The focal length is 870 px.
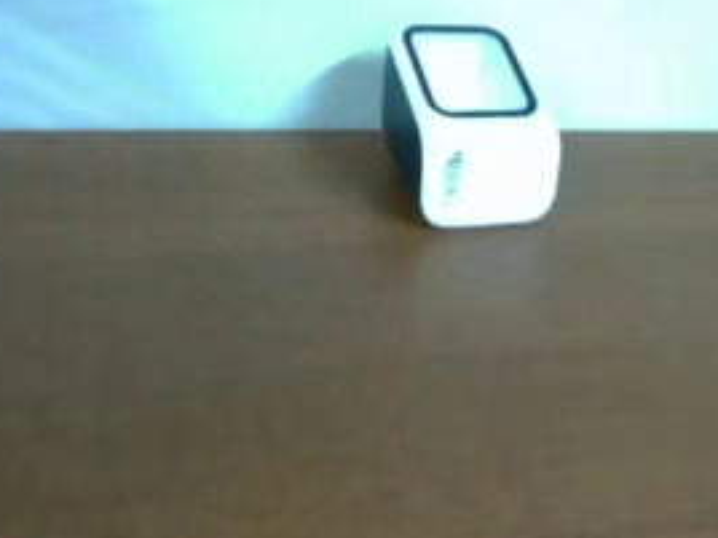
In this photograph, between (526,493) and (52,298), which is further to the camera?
(52,298)

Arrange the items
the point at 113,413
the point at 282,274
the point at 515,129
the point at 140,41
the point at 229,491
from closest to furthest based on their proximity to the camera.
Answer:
the point at 229,491 < the point at 113,413 < the point at 282,274 < the point at 515,129 < the point at 140,41

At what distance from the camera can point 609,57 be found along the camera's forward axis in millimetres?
647

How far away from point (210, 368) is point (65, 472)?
0.081 m

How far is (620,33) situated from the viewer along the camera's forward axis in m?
0.638

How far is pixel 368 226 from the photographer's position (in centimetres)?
53.0

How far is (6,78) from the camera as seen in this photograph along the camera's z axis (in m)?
0.577

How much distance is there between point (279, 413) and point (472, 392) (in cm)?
9.1

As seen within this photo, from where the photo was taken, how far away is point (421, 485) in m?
0.359

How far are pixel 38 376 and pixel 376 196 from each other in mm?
238

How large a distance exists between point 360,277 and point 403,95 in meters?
0.123

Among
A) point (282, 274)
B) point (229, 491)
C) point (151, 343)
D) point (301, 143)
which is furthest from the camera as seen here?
point (301, 143)

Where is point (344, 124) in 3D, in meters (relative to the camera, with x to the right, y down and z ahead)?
(-0.008, -0.104, 0.636)

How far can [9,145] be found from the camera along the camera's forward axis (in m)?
0.576

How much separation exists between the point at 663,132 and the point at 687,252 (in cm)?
19.2

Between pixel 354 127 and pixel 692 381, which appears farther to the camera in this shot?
pixel 354 127

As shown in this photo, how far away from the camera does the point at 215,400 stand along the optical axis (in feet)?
1.297

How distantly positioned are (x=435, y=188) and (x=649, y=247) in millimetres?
144

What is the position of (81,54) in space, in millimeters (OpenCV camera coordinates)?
(-171, -134, 577)

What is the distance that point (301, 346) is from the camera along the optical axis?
0.430m

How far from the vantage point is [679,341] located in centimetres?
45.5

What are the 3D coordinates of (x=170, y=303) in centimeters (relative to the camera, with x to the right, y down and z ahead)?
(-9.2, 1.8, 45.2)

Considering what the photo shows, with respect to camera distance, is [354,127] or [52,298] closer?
[52,298]
